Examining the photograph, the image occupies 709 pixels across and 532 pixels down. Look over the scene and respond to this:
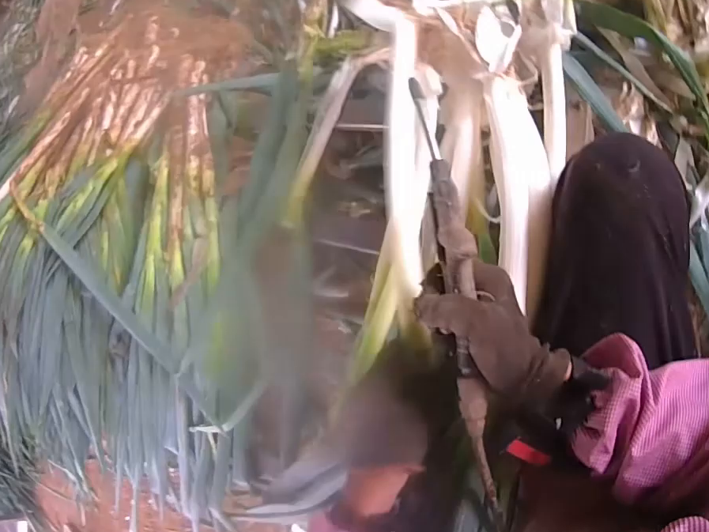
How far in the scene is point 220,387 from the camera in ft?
2.163

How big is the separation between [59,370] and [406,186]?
0.690 meters

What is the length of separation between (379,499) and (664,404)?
24.5 cm

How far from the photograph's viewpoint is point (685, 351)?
1.142 ft

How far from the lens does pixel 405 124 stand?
47.0 cm

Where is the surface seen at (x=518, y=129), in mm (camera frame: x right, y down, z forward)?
(169, -134, 457)

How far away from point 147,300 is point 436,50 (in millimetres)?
559

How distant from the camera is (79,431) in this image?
0.776 metres

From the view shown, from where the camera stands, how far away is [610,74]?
1.809 ft

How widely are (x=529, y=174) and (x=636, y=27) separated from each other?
0.298 meters

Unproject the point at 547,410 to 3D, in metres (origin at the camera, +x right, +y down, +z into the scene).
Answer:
(0.144, 0.108, 0.328)

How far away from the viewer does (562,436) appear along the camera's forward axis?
32.6 centimetres

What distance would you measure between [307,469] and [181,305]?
0.313 metres

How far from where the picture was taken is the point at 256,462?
0.650m

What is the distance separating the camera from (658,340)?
34.7cm

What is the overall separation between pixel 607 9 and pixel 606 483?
1.821ft

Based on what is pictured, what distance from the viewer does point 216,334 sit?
2.199 feet

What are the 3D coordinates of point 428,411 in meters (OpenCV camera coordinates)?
(0.069, 0.132, 0.423)
